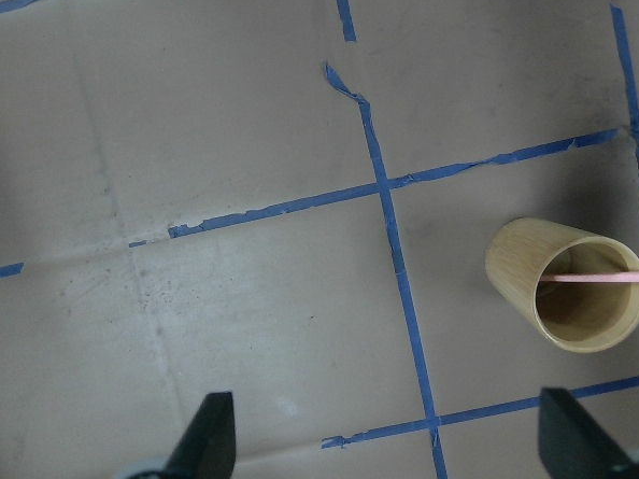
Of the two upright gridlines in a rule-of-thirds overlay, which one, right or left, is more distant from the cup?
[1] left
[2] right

[1] left

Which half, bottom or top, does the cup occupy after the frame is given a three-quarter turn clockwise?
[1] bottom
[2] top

[2] top

